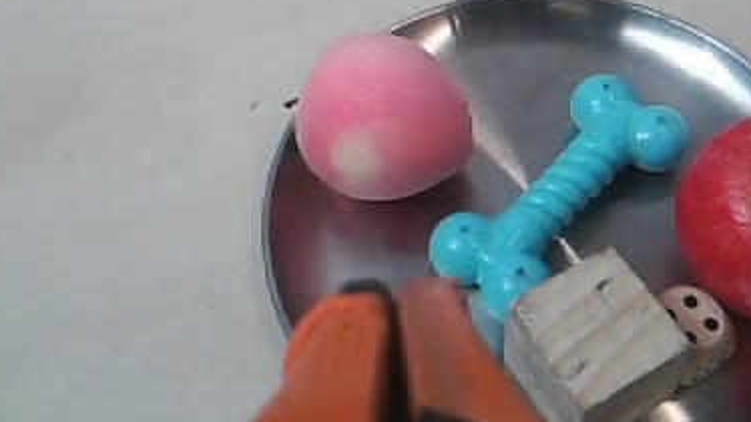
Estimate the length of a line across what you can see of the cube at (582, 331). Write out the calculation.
Physical size ~ 6.0 cm
Opposite edges: (545, 281), (642, 412)
Size in pixels = sqrt((642 - 545)**2 + (412 - 281)**2) = 163 px
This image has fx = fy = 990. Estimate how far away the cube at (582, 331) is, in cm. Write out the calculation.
Depth = focal length * physical size / size in pixels = 990 * 6.0 / 163 = 36.4 cm
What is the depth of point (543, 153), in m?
0.47
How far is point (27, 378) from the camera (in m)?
0.42
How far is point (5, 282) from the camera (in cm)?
44.8
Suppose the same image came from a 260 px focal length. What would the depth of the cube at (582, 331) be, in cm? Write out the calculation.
Depth = focal length * physical size / size in pixels = 260 * 6.0 / 163 = 9.6 cm
